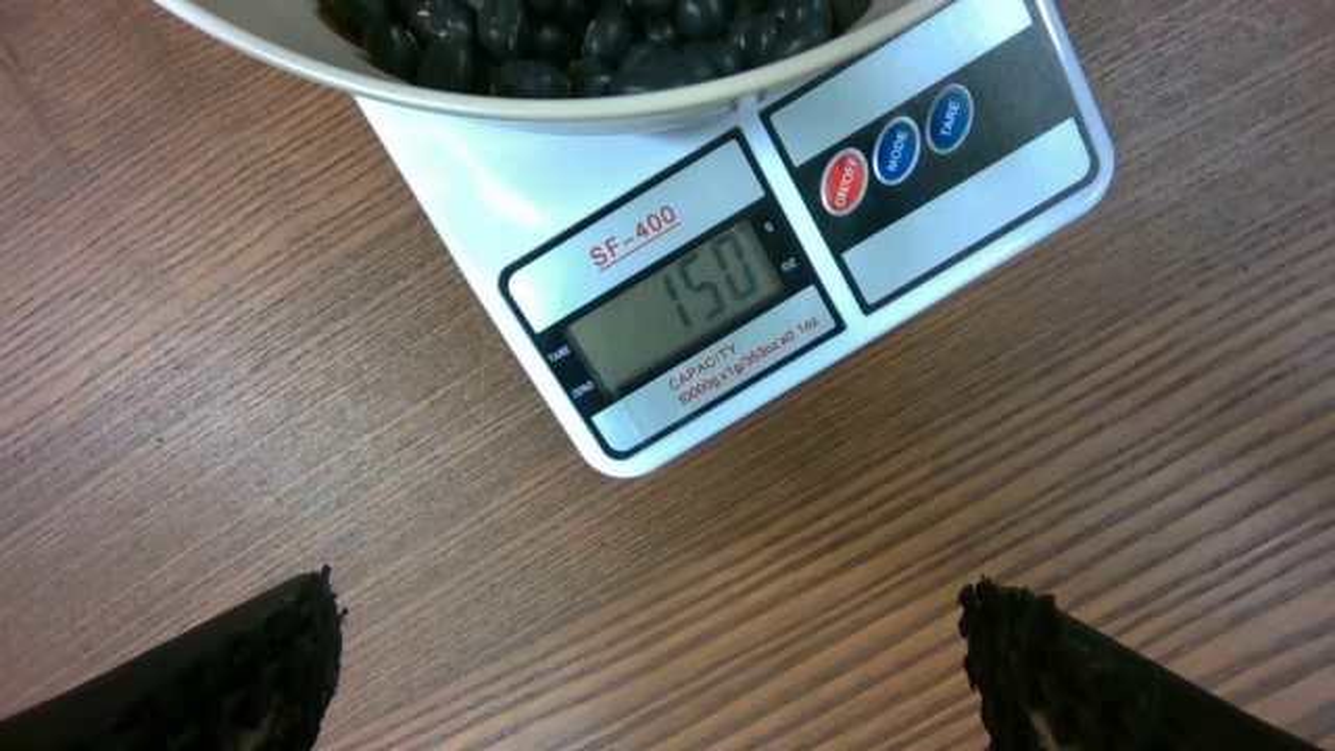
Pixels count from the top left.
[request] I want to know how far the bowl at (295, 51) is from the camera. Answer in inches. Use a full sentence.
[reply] The bowl at (295, 51) appears at a camera distance of 3.1 in.
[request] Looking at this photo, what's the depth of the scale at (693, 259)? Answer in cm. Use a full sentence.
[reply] The depth of the scale at (693, 259) is 16.3 cm.
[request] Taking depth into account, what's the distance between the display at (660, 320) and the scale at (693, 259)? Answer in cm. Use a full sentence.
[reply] distance from the display at (660, 320) to the scale at (693, 259) is roughly 1.7 cm
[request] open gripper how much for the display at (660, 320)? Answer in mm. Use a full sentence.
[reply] A grasp on the display at (660, 320) requires a jaw opening of about 20 mm.
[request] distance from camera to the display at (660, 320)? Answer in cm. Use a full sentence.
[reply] The distance from the camera to the display at (660, 320) is 16.5 cm.
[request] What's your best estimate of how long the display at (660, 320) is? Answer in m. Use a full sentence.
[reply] The object referred to as the display at (660, 320) is roughly 0.051 m long.
